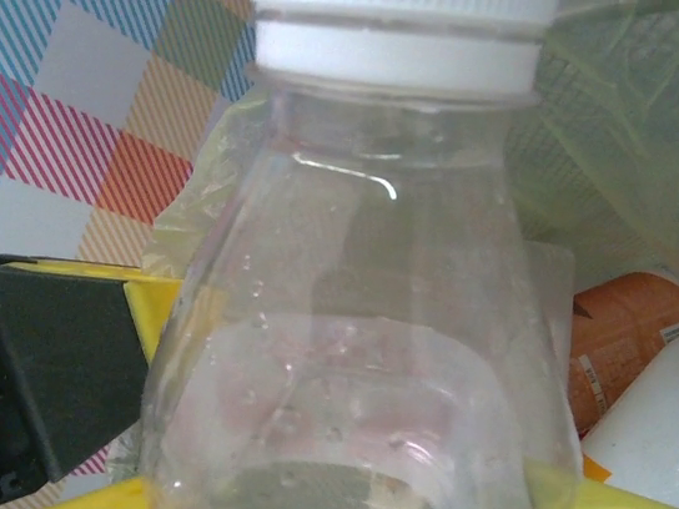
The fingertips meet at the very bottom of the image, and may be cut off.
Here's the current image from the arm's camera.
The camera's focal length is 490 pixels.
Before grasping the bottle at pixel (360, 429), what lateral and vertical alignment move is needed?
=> 1 millimetre to the right, 31 millimetres up
